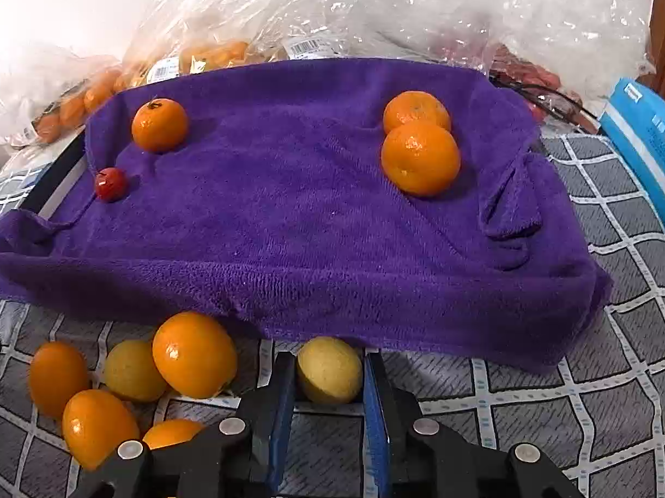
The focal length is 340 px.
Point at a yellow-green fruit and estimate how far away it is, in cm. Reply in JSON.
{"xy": [133, 370], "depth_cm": 11.0}
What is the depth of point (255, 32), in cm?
27.5
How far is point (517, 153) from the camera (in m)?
0.151
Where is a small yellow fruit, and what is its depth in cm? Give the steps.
Location: (329, 369)
Edge pixels: (330, 337), (330, 404)
Apparent size = 404 - 337 = 67 px
Actual size ≈ 2.3 cm
Depth = focal length · actual size / apparent size = 340 · 2.3 / 67 = 11.7 cm
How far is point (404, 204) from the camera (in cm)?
16.0
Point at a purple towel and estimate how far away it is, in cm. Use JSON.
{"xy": [301, 212], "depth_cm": 16.8}
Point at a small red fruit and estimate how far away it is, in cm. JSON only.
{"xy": [110, 182], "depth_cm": 18.1}
